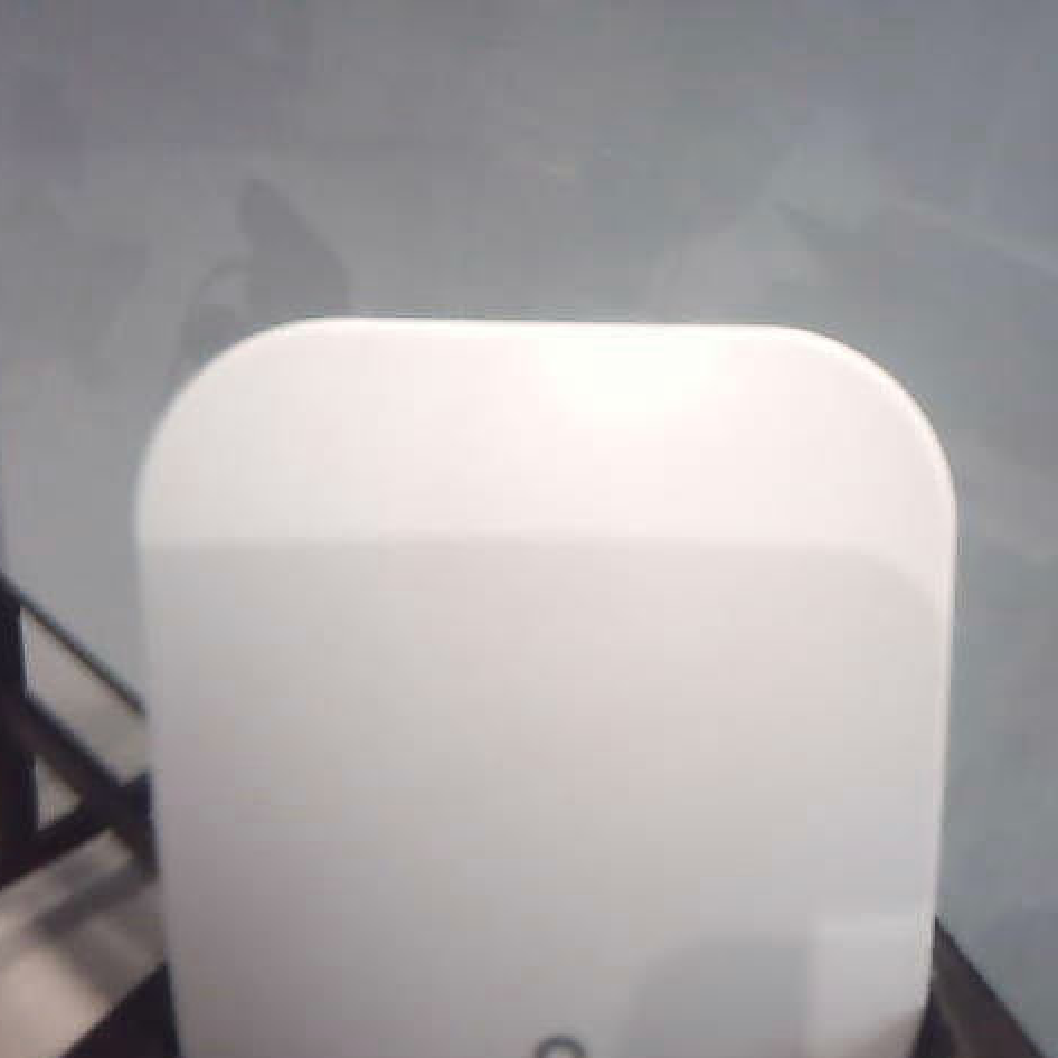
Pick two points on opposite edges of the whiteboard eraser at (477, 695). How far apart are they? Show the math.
Actual size ~ 5.9 cm
Opposite edges: (146, 695), (949, 695)
Apparent size = 949 - 146 = 803 px
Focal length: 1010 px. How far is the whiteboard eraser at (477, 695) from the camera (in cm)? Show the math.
Distance from the camera = focal length * actual size / apparent size = 1010 * 5.9 / 803 = 7.4 cm
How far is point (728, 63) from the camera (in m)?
0.347
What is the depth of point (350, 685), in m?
0.076
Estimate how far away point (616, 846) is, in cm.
7.7
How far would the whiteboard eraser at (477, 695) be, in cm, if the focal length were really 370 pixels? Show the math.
Distance from the camera = focal length * actual size / apparent size = 370 * 5.9 / 803 = 2.7 cm
